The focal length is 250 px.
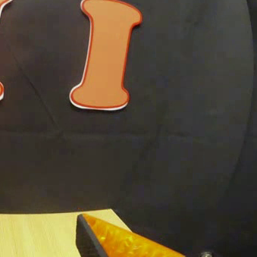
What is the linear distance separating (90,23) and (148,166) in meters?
0.50

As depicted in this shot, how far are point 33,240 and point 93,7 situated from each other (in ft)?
2.18

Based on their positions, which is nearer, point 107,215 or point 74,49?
point 74,49

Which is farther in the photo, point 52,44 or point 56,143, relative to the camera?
point 56,143

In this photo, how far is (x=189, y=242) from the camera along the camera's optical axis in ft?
2.57

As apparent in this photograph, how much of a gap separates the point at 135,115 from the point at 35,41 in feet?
1.12

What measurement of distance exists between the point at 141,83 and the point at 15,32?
13.82 inches

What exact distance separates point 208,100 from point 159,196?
396mm

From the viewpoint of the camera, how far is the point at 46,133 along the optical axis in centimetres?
55.6

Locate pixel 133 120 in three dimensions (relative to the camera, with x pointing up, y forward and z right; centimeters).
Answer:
(2.3, 67.3, 1.3)

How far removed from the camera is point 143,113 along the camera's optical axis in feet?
2.24

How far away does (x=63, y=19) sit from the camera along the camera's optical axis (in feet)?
1.59

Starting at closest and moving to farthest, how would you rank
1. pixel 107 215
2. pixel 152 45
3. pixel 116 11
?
pixel 116 11 < pixel 152 45 < pixel 107 215

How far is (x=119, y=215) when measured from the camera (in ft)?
2.69

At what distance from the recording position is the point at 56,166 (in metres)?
0.62

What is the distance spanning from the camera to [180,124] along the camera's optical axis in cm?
76.6

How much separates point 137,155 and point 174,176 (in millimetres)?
199

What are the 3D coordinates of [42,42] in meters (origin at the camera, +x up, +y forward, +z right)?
(0.215, 0.476, -0.174)

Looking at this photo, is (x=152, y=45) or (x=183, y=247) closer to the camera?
(x=152, y=45)

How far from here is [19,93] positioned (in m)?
0.48

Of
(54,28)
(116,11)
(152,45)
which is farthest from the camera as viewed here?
(152,45)

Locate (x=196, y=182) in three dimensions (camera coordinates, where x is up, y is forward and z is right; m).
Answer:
(-0.194, 0.781, 0.241)

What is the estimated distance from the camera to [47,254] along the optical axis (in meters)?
0.49
